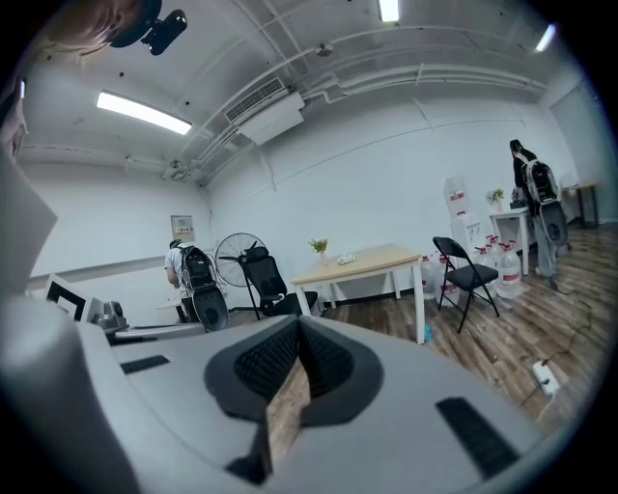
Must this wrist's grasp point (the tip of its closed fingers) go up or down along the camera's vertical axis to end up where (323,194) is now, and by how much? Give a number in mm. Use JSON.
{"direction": "up", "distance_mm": 798}

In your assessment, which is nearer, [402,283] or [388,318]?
[388,318]

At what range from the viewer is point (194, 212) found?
8.691 ft

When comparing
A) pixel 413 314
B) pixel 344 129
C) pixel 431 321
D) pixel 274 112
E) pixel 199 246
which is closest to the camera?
pixel 431 321

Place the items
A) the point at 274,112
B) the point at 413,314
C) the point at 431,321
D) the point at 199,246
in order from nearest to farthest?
the point at 431,321 < the point at 413,314 < the point at 274,112 < the point at 199,246

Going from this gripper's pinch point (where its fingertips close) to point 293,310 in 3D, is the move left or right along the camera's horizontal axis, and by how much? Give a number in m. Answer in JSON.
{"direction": "left", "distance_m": 0.094}

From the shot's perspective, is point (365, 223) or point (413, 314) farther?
point (365, 223)

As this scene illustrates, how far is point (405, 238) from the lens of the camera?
165.7cm

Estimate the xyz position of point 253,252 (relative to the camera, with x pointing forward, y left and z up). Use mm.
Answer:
(1700, 607, -74)

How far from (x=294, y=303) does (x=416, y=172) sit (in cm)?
221.8

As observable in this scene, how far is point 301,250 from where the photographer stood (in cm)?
221.2

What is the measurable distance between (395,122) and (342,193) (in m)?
1.379

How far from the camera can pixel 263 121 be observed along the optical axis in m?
1.643

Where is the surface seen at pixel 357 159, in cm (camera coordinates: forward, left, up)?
(178.8, -75.0, 120.8)

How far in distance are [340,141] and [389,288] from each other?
2204 mm

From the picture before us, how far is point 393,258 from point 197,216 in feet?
11.417

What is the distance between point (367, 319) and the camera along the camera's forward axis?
1481 millimetres

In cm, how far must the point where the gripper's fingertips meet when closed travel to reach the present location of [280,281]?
179.4

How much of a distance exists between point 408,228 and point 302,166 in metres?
1.762

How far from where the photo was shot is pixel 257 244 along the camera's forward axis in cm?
210.1

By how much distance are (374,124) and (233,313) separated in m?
4.244

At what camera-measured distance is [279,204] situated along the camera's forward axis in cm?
229.0

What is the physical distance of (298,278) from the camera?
123.3 cm

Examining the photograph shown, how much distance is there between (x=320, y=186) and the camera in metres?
2.023

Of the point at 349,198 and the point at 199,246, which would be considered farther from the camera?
the point at 199,246

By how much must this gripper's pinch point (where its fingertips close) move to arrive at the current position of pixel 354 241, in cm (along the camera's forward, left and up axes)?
(179.9, -69.6, 11.4)

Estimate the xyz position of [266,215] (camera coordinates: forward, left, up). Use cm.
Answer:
(239.9, 62.6, 51.9)
